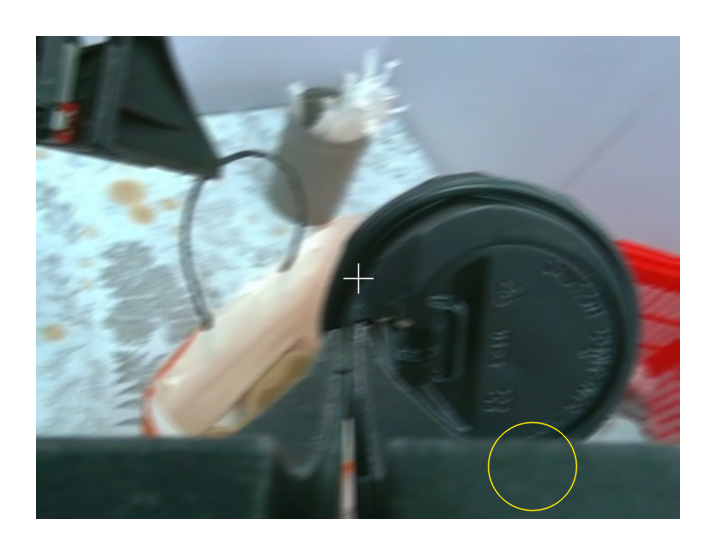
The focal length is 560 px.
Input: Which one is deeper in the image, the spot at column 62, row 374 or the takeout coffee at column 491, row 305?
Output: spot at column 62, row 374
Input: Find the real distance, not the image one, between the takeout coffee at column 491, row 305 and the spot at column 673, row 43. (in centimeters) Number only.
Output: 61.0
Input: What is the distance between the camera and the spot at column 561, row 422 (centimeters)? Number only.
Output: 16.4
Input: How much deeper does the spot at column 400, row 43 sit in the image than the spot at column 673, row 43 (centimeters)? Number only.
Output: 33.9
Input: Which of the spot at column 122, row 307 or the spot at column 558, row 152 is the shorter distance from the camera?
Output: spot at column 122, row 307
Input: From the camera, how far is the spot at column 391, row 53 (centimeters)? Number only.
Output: 97.2
